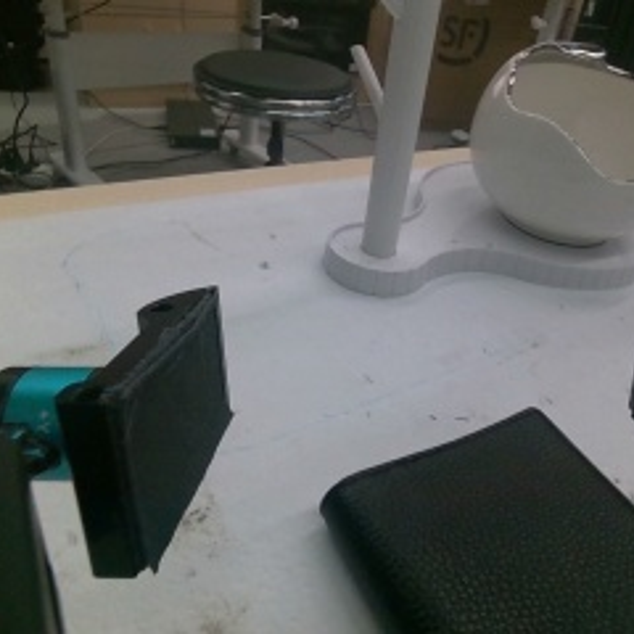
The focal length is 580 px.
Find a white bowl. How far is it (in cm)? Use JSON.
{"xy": [611, 151], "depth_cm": 38.0}
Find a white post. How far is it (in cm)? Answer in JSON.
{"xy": [381, 204], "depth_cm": 30.5}
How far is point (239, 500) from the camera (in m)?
0.195
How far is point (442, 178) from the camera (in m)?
0.434
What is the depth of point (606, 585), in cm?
16.6
